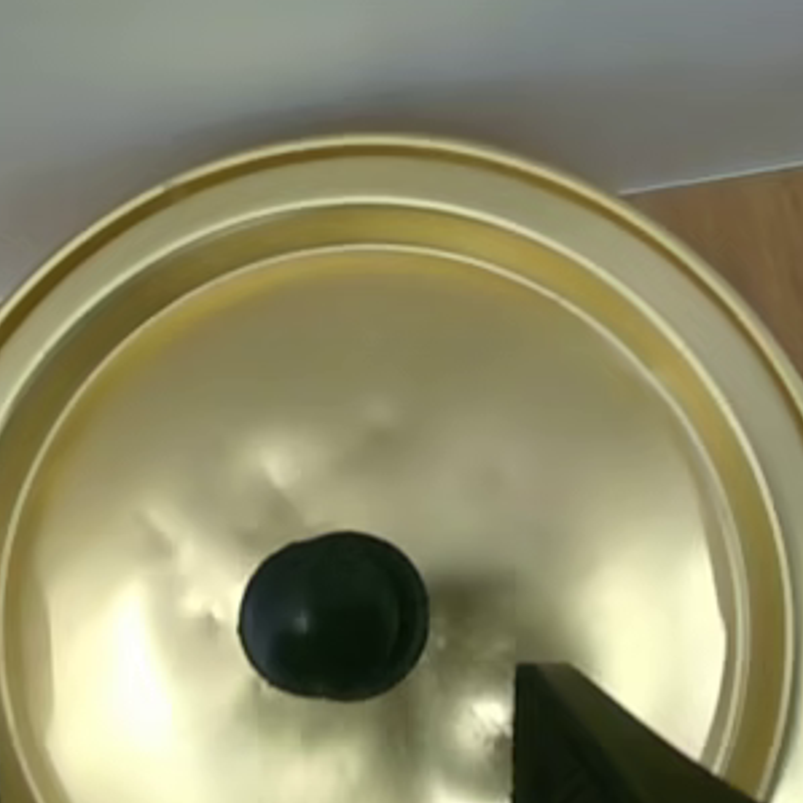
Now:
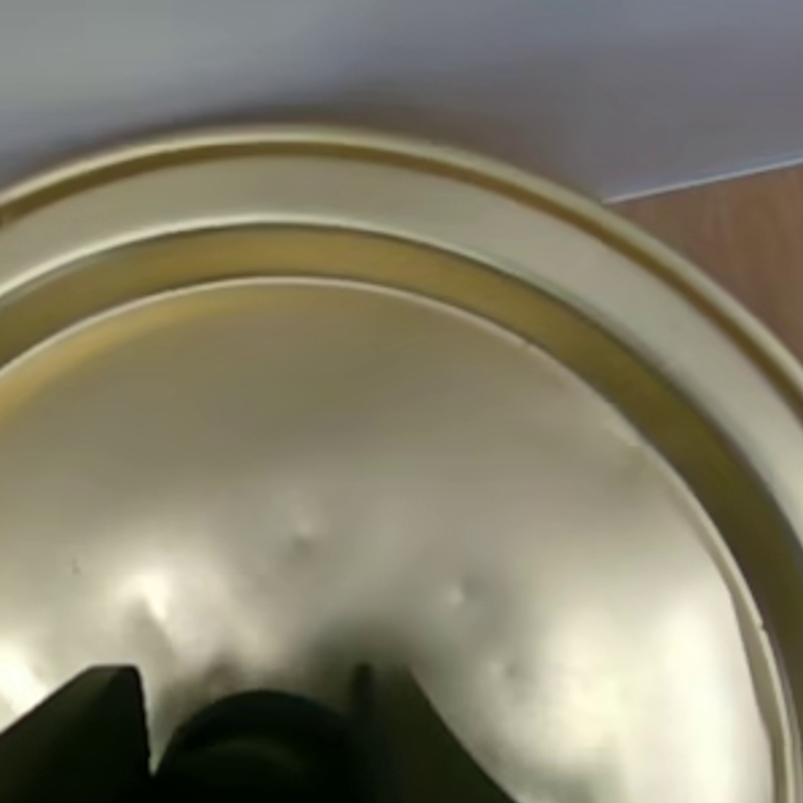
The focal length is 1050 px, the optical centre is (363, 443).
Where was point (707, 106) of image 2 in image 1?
[688, 116]
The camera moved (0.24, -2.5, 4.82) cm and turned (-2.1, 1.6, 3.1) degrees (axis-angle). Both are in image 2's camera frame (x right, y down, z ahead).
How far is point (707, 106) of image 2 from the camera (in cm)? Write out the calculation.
In image 1: (688, 116)
Lens distortion: small
Without the rotation = (688, 116) rotated by (2.1, -1.6, -3.1) degrees = (641, 60)
Parallax in x = 641 - 707 = -66 px
Pixels from centre = 641 - 363 = 278 px
Depth = (focal length · move right - pixels from centre · move ahead) / parallax = (1050 · 0.24 - 278 · 4.82) / (-66) = (252 - 1339.96) / (-66) = -1087.96 / (-66) = 16.5 cm
